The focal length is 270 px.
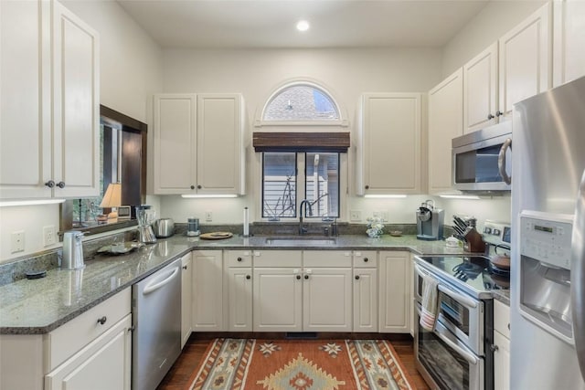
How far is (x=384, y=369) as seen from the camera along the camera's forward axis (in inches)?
84.0

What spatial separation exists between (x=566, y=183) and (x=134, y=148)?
3064 millimetres

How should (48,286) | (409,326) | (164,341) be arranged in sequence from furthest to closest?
(409,326), (164,341), (48,286)

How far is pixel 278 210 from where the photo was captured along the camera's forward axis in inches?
123

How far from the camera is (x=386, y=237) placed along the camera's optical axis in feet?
9.45

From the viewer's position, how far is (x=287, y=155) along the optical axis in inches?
122

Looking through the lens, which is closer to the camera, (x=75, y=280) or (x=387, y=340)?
(x=75, y=280)

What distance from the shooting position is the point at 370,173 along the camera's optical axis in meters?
2.73

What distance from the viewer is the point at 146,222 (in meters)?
2.58

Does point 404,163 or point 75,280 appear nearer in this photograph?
point 75,280

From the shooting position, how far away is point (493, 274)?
1.68 meters

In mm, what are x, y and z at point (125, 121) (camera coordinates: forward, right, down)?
(2371, -1457, -639)

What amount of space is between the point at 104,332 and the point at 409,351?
2.32 m

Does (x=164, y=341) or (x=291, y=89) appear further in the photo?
(x=291, y=89)

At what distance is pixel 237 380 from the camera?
6.59 ft

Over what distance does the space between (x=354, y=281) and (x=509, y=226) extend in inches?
49.2

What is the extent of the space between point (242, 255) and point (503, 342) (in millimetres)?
1883

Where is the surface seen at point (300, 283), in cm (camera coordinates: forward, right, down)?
(247, 7, 81)

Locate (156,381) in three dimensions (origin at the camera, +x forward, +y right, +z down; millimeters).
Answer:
(1790, -895, 1230)

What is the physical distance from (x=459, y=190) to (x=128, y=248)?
8.46 ft

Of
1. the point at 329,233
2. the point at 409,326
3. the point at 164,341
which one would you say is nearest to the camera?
the point at 164,341

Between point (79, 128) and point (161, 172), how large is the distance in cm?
123

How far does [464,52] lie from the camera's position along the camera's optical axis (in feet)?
8.67
